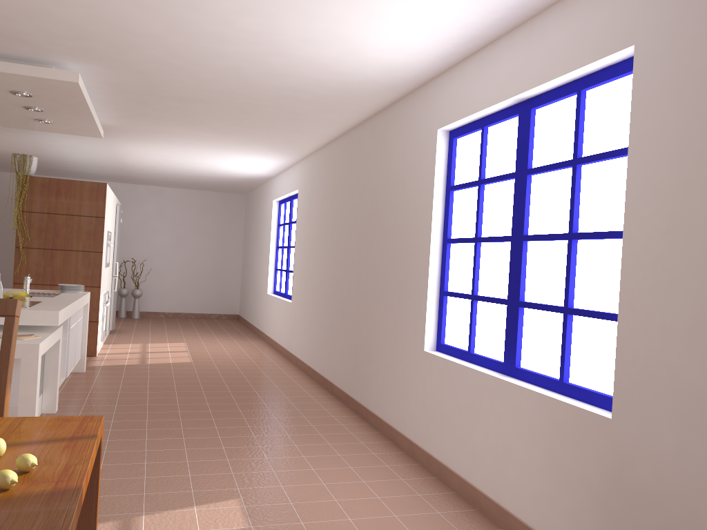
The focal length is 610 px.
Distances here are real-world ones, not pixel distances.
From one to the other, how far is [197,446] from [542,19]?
3.19 metres

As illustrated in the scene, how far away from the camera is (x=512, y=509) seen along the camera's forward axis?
292cm

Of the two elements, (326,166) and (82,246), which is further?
(82,246)

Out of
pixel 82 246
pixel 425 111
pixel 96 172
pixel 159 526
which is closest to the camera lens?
pixel 159 526

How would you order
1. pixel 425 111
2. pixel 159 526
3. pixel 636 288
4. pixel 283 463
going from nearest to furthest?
1. pixel 636 288
2. pixel 159 526
3. pixel 283 463
4. pixel 425 111

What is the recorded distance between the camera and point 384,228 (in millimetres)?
4766

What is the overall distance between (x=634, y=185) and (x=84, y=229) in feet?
20.4

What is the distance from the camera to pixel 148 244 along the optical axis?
11657mm

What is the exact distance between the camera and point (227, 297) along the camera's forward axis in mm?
12135

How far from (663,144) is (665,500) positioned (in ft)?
4.04

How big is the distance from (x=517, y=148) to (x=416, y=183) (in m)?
1.09

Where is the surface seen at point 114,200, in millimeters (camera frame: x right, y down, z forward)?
(-3294, -889, 8430)

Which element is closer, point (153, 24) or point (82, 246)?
point (153, 24)

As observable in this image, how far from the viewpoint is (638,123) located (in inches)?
90.3

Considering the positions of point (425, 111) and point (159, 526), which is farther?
point (425, 111)

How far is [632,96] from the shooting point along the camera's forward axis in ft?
7.64

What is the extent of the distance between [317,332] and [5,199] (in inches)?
297

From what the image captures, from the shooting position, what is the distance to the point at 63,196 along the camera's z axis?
6890mm

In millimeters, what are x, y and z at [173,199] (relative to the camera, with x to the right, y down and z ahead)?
(-3461, -1256, 11782)

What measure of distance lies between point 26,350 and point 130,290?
8.22 meters

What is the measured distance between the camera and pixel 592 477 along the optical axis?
2420mm

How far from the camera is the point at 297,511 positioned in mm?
3037

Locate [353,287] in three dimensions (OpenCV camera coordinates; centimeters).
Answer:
(0, 20, 541)
